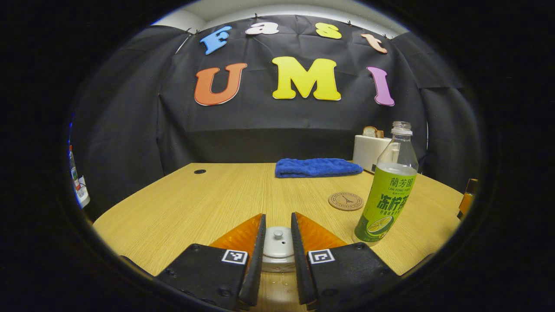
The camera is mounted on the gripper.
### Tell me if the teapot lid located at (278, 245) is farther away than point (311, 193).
No

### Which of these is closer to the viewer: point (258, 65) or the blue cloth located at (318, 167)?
The blue cloth located at (318, 167)

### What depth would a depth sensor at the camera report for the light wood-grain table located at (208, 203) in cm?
28.5cm

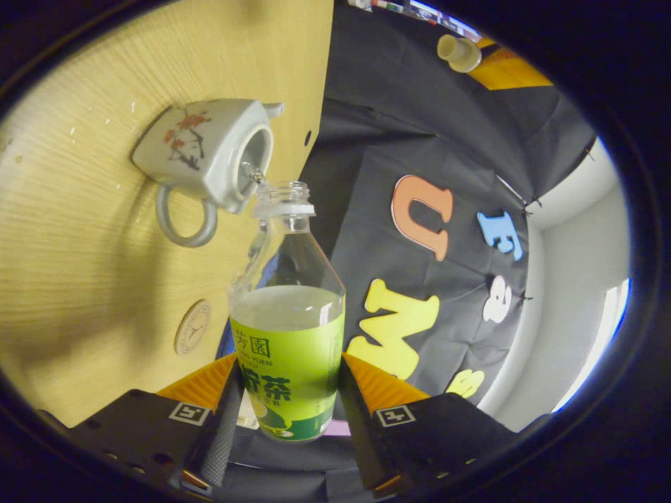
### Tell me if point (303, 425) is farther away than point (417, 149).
No

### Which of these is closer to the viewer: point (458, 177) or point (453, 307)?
Point (453, 307)

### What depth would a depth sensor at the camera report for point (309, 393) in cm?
9.6cm

